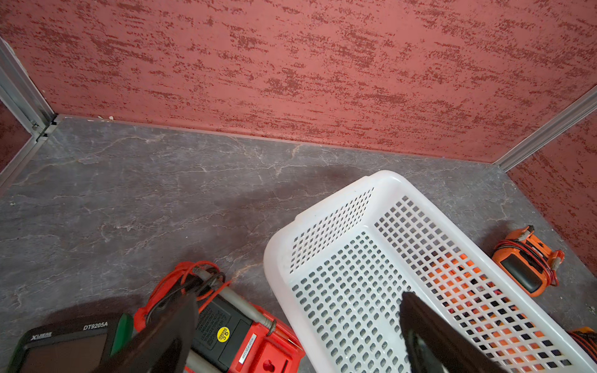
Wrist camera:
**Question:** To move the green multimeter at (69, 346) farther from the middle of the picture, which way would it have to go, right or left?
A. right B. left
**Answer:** B

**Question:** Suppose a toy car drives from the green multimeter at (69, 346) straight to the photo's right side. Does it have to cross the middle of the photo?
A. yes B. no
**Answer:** A

